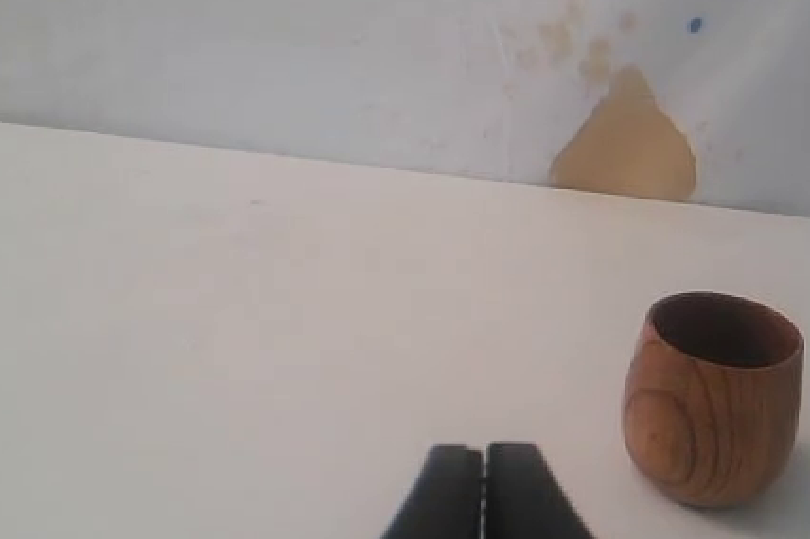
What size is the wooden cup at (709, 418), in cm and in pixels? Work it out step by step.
True size ≈ 9.6 cm
Endpoints: (698, 506), (725, 296)
Size in the image = √((725 - 698)² + (506 - 296)²) = 212 px
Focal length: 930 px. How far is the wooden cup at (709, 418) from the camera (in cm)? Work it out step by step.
Distance = focal length · true size / size in the image = 930 · 9.6 / 212 = 42.1 cm
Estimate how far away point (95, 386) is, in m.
0.470
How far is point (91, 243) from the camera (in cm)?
61.6
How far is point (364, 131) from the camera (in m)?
0.781
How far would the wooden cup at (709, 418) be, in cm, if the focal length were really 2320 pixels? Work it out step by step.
Distance = focal length · true size / size in the image = 2320 · 9.6 / 212 = 105.1 cm
